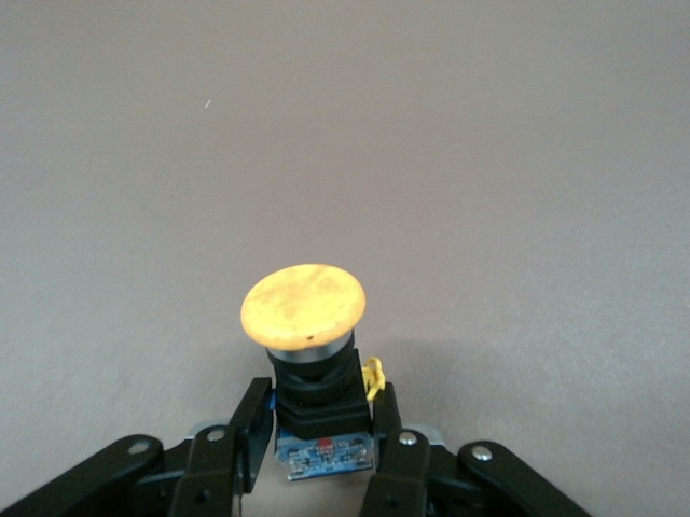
1. Pick the farther one: the orange cap located at (x=303, y=305) or the surface at (x=385, y=269).
surface at (x=385, y=269)
2. Tell which is farther away: the surface at (x=37, y=27) or the surface at (x=318, y=203).
surface at (x=37, y=27)
3. Tell me the distance between the camera and the surface at (x=526, y=29). Report lengths in millimeters. Number only.
272
4. Checking: how far is the surface at (x=588, y=219) from my camera right now, in millimeters? Number only.
209
5. depth of the surface at (x=76, y=438)
Report lengths in millimeters. Number only.
186
6. Tell me if the surface at (x=230, y=243) is nearer to the camera than 120 millimeters.
no
7. How far do you reckon the surface at (x=588, y=219) is from the surface at (x=318, y=203), in millimeters? Number only.
139
